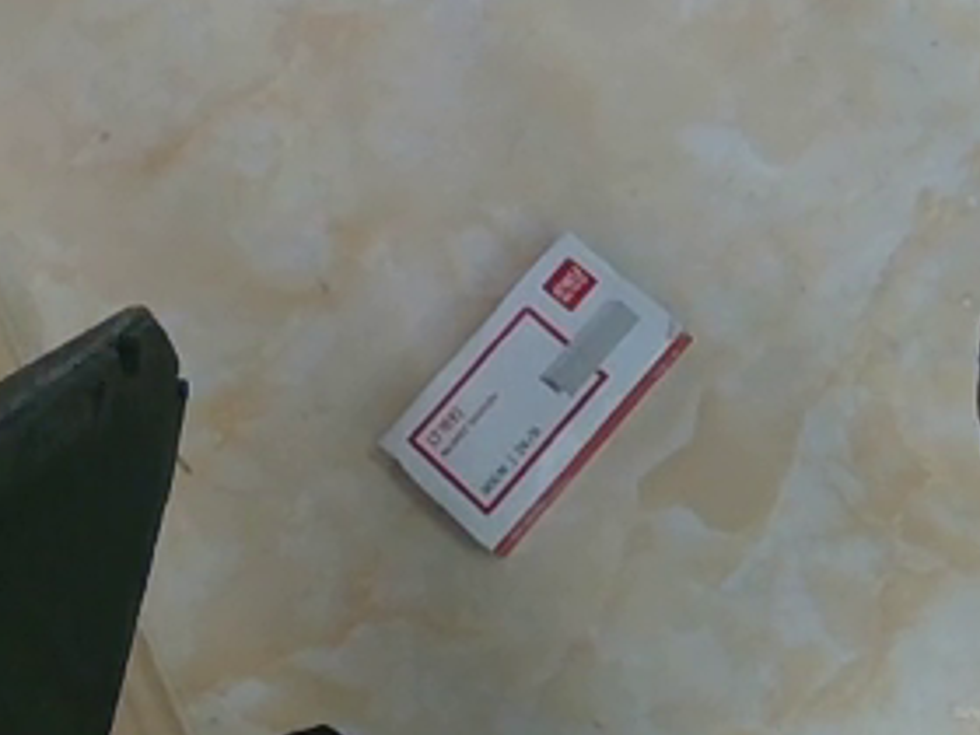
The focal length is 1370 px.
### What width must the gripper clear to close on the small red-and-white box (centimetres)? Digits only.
3.9

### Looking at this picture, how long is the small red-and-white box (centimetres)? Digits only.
6.7

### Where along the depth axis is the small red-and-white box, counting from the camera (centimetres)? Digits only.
32.1

